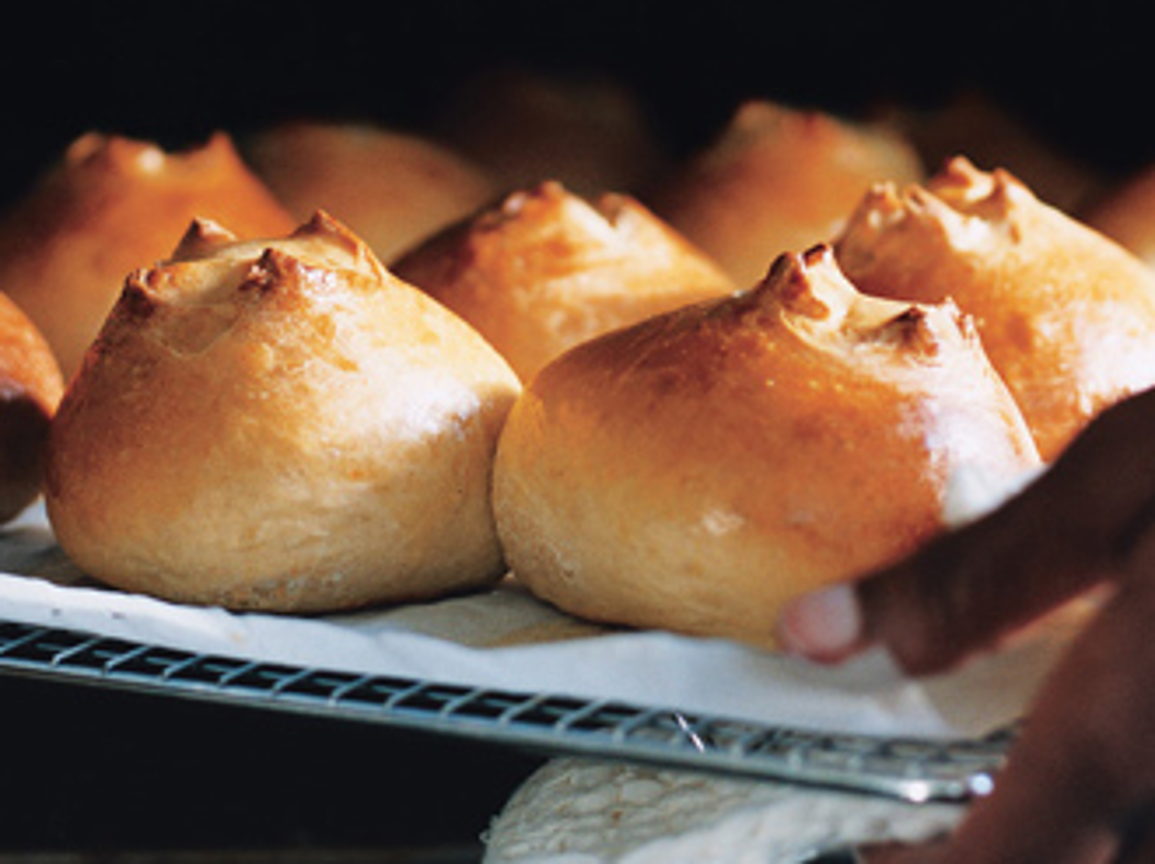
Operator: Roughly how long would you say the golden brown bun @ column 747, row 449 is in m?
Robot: 0.090
